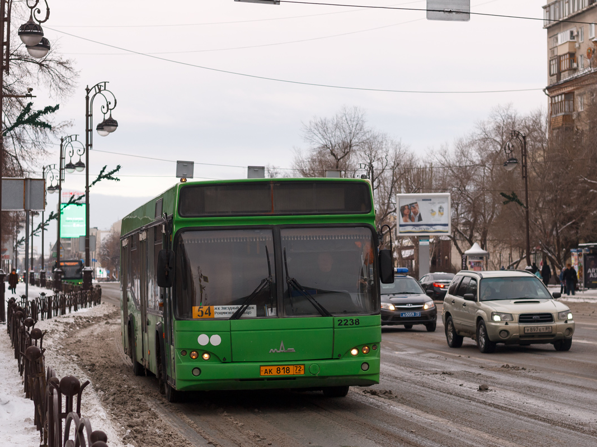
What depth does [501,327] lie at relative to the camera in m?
17.3

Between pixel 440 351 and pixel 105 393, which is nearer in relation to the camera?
pixel 105 393

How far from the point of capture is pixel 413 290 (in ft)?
83.8

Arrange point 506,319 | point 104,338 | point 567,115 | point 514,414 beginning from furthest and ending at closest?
point 567,115, point 104,338, point 506,319, point 514,414

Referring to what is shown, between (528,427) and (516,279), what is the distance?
10145 mm

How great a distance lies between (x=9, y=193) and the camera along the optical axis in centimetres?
1897

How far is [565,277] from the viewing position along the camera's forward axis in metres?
45.8

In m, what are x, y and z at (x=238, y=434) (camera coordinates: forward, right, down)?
(8.68, -0.58, 2.04)

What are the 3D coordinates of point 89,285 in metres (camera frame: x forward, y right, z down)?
(43.65, -10.15, 3.03)

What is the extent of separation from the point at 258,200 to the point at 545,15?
73.7 meters

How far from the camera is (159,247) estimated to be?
1154 cm

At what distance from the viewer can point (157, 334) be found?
11664 millimetres

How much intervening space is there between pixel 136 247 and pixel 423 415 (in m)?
6.16

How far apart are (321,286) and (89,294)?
32.3 metres

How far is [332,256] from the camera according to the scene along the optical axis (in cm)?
1025

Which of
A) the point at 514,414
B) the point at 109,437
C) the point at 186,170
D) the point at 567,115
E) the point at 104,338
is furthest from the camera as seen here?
the point at 567,115

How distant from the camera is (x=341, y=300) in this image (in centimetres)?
1019

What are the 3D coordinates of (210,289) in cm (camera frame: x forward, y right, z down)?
(1011, -100, 74)

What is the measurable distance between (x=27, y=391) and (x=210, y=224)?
113 inches

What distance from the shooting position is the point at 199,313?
10.1 metres

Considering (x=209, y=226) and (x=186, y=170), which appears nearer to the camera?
(x=209, y=226)

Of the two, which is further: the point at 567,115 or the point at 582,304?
the point at 567,115

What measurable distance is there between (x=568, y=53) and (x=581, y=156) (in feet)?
78.7
